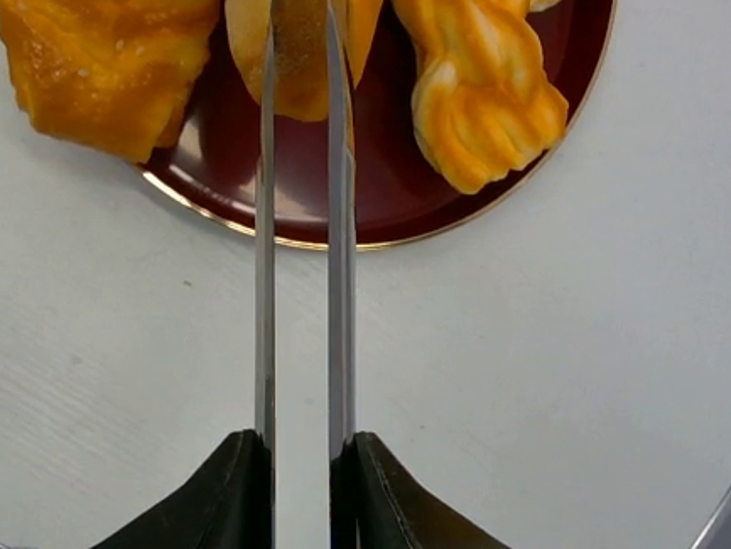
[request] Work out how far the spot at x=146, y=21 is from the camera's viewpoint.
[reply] 26.4 centimeters from the camera.
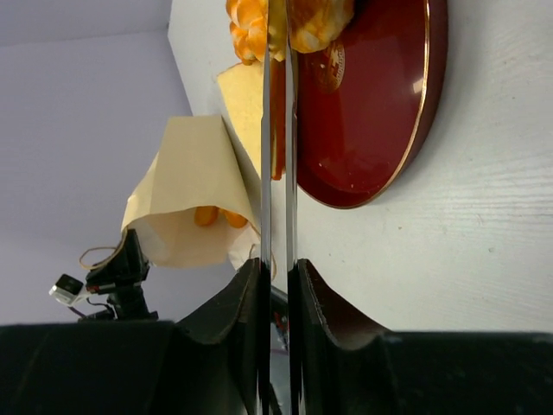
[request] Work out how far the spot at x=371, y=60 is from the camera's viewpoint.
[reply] 27.6 centimeters from the camera.
